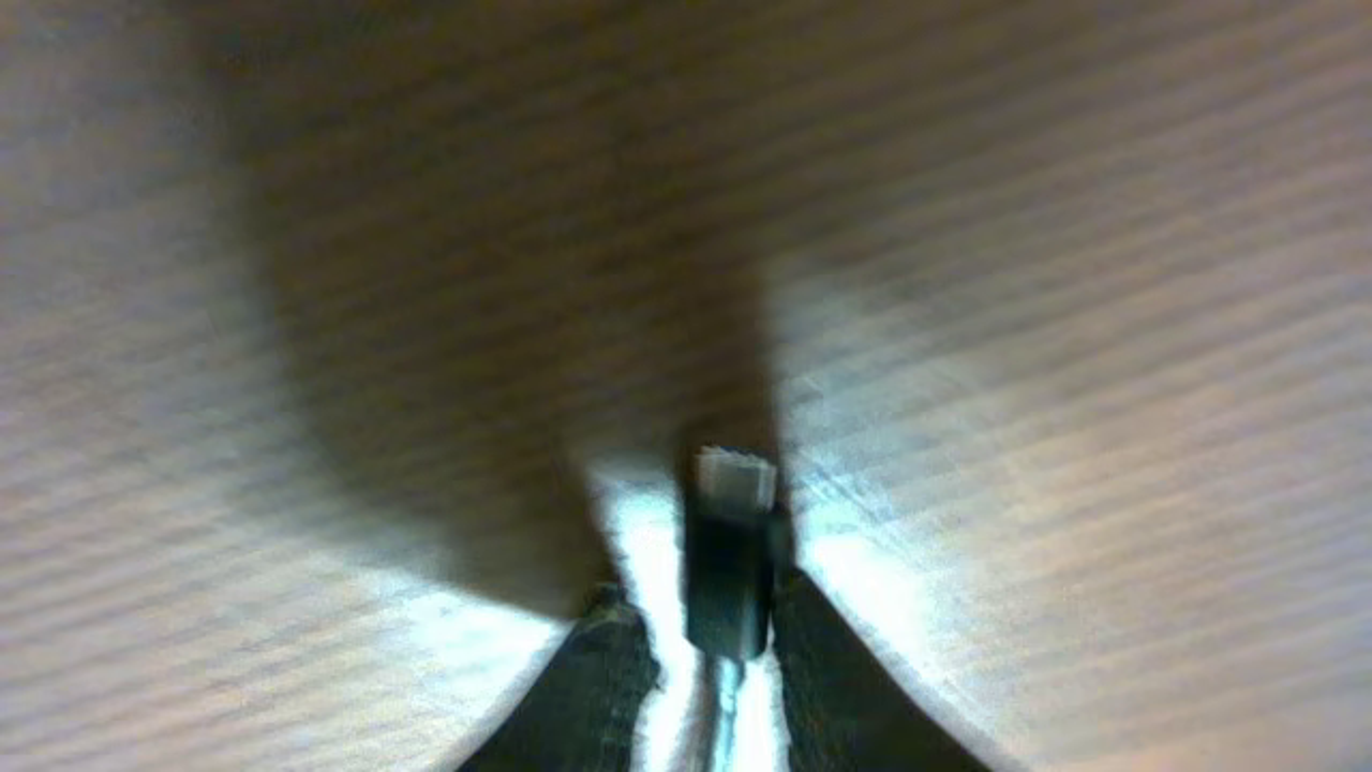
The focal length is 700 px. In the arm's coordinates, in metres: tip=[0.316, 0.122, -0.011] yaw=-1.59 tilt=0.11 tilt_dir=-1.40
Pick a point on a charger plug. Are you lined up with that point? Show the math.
Charger plug: pixel (732, 532)
Going straight down, the gripper lands at: (678, 638)
Gap right in the image: about 0.007 m
Gap up in the image: about 0.019 m
Image right, in the arm's axes = (cos(yaw), sin(yaw)) = (cos(-1.59), sin(-1.59)) = (-0.019, -1.000)
Image up, in the arm's axes = (-sin(yaw), cos(yaw)) = (1.000, -0.019)
Move = gap right * image right + gap up * image up = 0.007 * (-0.019, -1.000) + 0.019 * (1.000, -0.019) = (0.019, -0.007) m
Goal = tip + move = (0.316, 0.122) + (0.019, -0.007) = (0.335, 0.115) m
Distance to move = sqrt(0.019^2 + (-0.007)^2) = 0.02025 m
Lined up (within 0.02 m)? 0.02025 >= 0.02, so no
